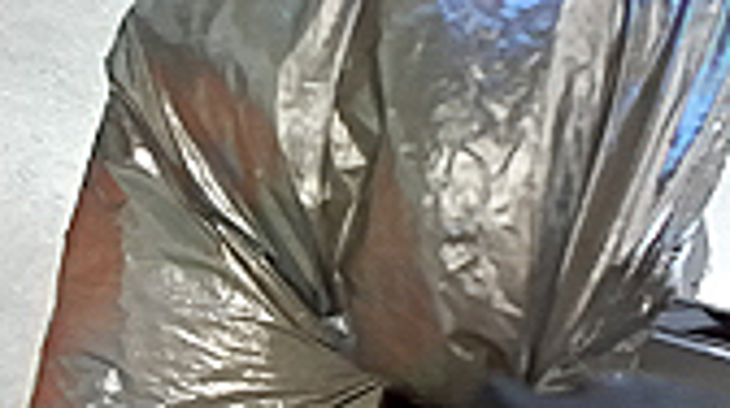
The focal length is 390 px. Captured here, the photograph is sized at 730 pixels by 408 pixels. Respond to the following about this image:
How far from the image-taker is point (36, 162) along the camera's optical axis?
0.533m

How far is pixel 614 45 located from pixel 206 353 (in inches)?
6.76

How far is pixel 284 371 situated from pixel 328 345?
0.73 inches

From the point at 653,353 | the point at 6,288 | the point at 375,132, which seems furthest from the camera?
the point at 6,288

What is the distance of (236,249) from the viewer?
144 millimetres

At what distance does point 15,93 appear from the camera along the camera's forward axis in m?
0.513

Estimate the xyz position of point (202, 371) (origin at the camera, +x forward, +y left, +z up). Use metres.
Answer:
(0.141, 0.058, -0.060)

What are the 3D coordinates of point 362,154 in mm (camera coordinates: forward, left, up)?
(138, 1, 18)

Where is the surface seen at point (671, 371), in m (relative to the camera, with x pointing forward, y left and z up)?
(0.210, -0.164, -0.089)

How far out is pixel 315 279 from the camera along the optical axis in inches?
5.45

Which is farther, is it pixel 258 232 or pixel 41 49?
pixel 41 49

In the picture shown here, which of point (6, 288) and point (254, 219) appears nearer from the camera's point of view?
point (254, 219)

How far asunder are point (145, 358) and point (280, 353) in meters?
0.049

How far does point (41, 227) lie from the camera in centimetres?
53.0

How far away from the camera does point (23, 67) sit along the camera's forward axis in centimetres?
50.9

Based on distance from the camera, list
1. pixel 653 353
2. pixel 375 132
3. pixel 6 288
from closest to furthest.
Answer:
1. pixel 375 132
2. pixel 653 353
3. pixel 6 288

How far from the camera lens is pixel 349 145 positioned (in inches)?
5.46

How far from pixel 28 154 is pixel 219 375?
573mm

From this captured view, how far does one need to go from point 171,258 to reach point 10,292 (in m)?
0.523

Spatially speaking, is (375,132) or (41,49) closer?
(375,132)

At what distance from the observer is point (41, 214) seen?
0.532 meters

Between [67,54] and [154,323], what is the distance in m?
0.555

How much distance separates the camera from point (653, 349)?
21.8 cm
